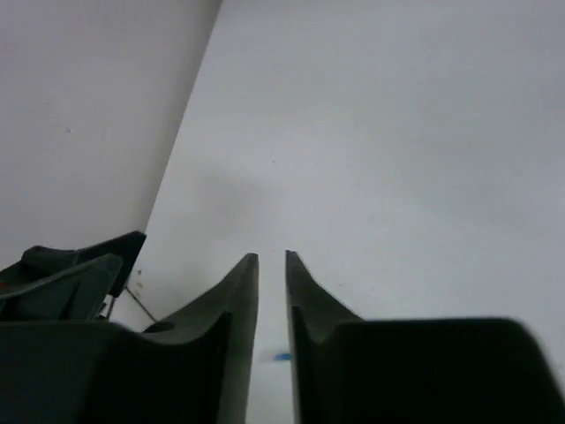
### what depth is the point at (352,131) at
Reply in plain English.
Somewhere near 0.414 metres.

### Give me the range from the camera to the point at (531,253). Reply in plain English.
The depth is 0.276 metres.

### Straight-line distance, the point at (89,292) to the point at (531,253)? Reply in plain English.
Just about 0.357 metres.

### Is the point at (89,213) in excess of 0.5 metres from the lens? Write 1 for yes and 0 for no.
1

